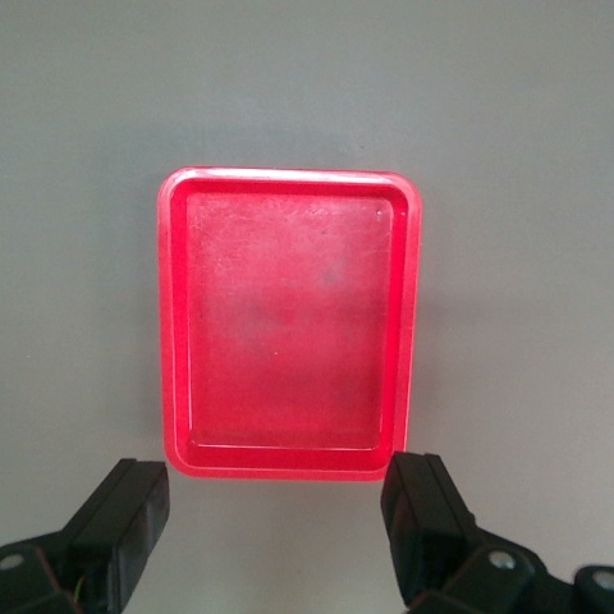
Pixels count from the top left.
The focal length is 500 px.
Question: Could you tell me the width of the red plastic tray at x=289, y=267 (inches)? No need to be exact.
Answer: About 10 inches, judging by the image.

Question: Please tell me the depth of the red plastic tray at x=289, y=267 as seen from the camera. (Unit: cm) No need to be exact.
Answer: Depth: 53 centimetres.

